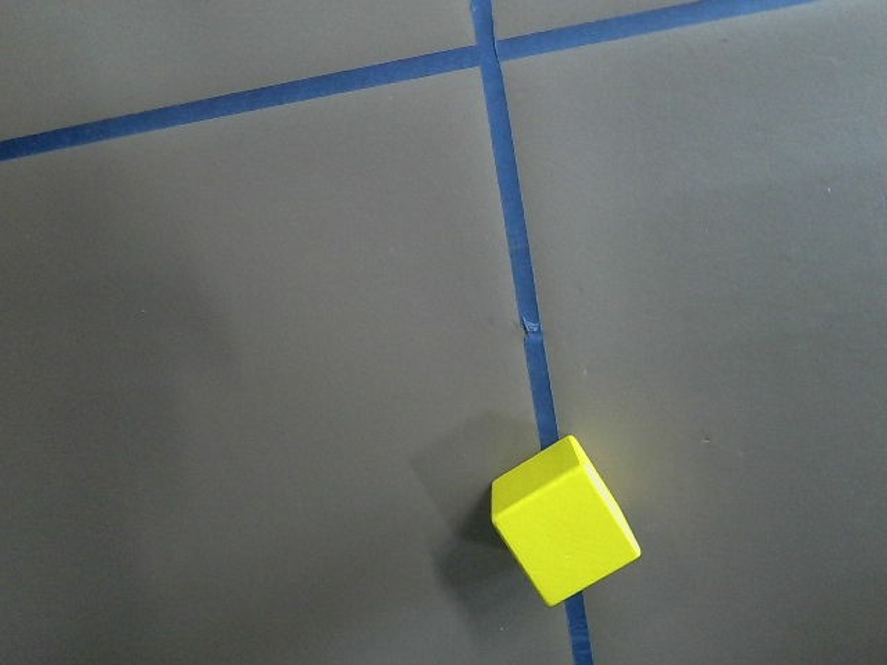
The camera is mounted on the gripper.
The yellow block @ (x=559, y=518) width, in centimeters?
5.0 cm.

